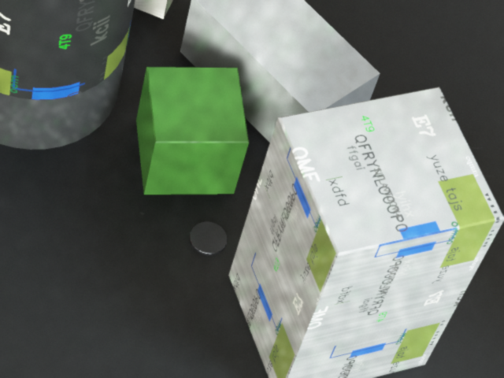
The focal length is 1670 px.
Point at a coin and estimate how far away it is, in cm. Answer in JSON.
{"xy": [208, 238], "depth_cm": 78.8}
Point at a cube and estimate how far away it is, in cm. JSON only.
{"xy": [191, 131], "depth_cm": 76.9}
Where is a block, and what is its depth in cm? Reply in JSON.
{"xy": [277, 57], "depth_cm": 80.2}
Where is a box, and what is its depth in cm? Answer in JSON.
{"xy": [361, 237], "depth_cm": 65.1}
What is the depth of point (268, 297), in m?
0.73
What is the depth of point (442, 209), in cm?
66.5
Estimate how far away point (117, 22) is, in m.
0.75
